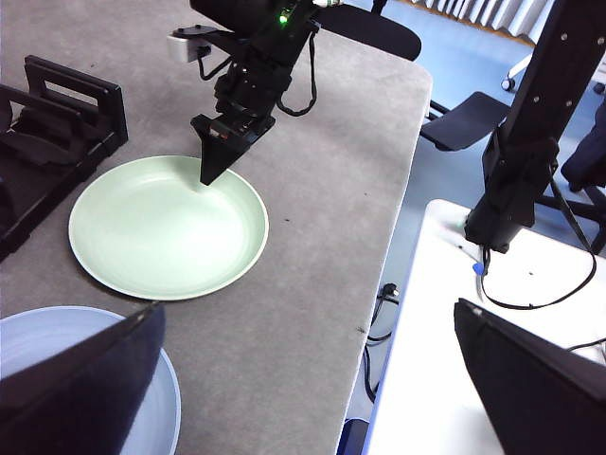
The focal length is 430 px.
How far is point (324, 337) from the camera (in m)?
0.434
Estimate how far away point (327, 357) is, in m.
0.422
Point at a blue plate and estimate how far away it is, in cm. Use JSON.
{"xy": [37, 328], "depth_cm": 37.0}
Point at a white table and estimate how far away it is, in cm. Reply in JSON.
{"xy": [493, 285], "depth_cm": 51.9}
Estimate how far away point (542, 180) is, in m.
0.468
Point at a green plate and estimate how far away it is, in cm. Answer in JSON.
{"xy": [161, 236], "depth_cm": 47.3}
